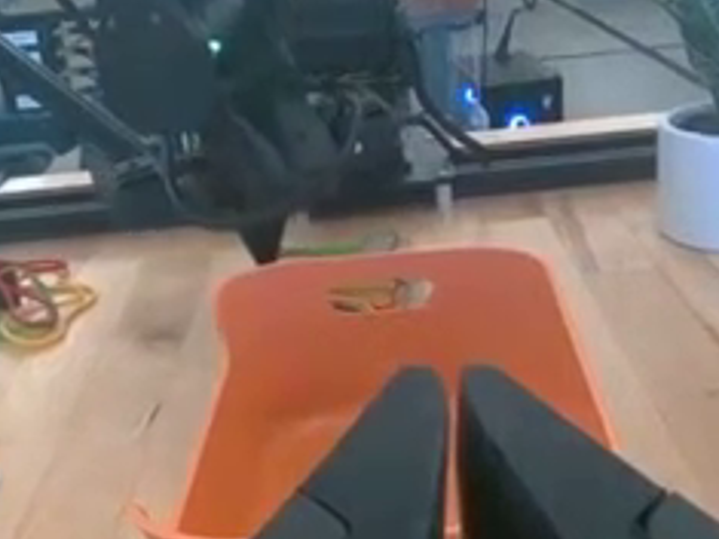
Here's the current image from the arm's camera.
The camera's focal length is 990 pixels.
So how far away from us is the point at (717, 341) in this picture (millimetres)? approx. 512mm
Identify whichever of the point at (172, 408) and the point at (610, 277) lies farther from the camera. the point at (610, 277)
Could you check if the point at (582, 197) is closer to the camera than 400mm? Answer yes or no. no
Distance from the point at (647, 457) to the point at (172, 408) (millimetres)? approx. 229mm
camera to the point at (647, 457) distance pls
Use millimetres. approx. 420mm
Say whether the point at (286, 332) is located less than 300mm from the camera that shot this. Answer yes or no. no
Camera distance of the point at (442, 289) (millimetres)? approx. 444mm
